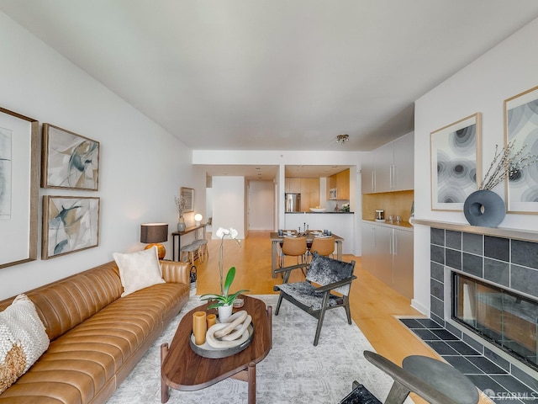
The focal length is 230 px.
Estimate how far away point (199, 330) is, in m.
1.473
